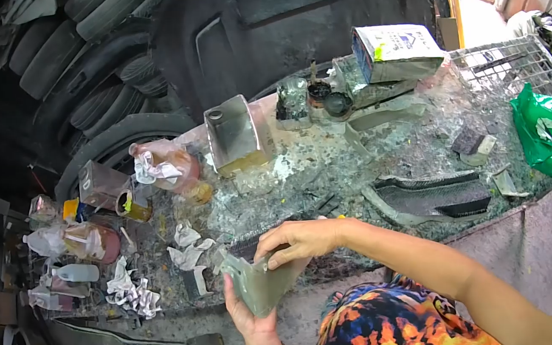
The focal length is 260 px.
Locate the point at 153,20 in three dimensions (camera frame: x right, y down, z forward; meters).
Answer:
(-0.661, -0.819, 1.104)

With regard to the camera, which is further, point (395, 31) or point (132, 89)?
point (132, 89)

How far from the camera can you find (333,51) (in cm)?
149.6

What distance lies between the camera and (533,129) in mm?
543

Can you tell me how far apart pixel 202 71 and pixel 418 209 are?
1393 mm

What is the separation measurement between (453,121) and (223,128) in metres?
0.816

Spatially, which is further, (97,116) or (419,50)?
(97,116)

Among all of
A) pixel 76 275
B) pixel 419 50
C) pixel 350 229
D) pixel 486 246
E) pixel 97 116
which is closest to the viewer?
pixel 350 229

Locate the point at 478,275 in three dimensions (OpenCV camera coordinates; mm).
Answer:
(267, 132, 247)

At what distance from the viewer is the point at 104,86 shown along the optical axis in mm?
1604

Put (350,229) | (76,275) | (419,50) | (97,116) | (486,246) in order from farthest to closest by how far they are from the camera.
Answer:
(97,116) > (486,246) > (76,275) > (419,50) > (350,229)

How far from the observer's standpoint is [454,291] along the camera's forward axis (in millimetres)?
278

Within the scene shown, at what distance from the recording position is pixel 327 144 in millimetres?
826

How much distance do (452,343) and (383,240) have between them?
177 mm

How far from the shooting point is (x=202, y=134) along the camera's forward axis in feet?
3.372

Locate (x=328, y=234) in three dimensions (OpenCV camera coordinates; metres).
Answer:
(0.072, 0.085, 0.351)

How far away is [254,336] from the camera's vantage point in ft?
1.160

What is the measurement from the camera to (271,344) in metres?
0.352

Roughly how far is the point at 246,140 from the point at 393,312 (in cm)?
75.0

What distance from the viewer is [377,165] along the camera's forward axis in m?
0.742

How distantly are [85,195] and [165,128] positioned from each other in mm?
945

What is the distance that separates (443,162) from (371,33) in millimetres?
440

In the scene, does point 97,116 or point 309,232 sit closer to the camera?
point 309,232
